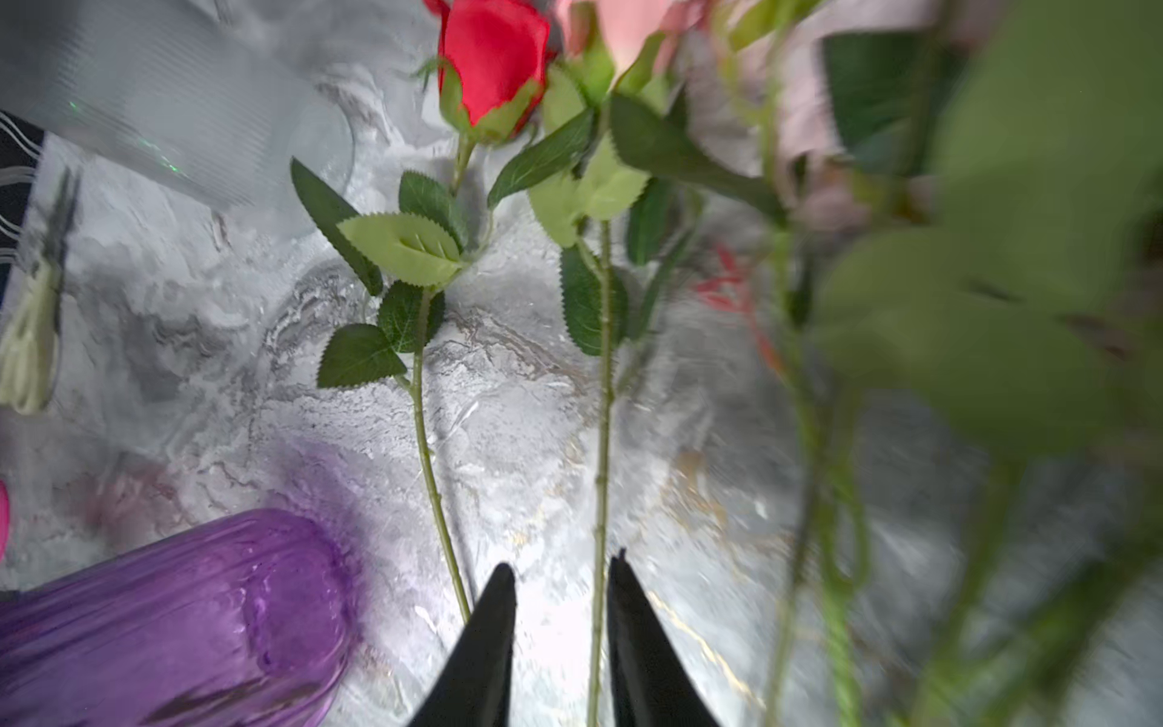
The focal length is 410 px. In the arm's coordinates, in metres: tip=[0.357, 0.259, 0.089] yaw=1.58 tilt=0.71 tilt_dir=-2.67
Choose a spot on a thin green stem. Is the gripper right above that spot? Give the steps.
Thin green stem: at (603, 441)
Where the gripper would land: (625, 513)
Offset right in the picture ≈ -0.009 m
Offset up in the picture ≈ 0.027 m
Picture right, in the arm's axes = (cos(yaw), sin(yaw)) = (cos(1.58), sin(1.58)) = (-0.009, 1.000)
Picture up, in the arm's axes = (-sin(yaw), cos(yaw)) = (-1.000, -0.009)
Move = offset right · picture right + offset up · picture up = -0.009 · (-0.009, 1.000) + 0.027 · (-1.000, -0.009) = (-0.027, -0.009) m
New position = tip + move = (0.357, 0.259) + (-0.027, -0.009) = (0.330, 0.250) m
Length of the move = √((-0.027)² + (-0.009)²) = 0.028 m
Lined up (within 0.02 m)? 0.028 ≥ 0.02, so no
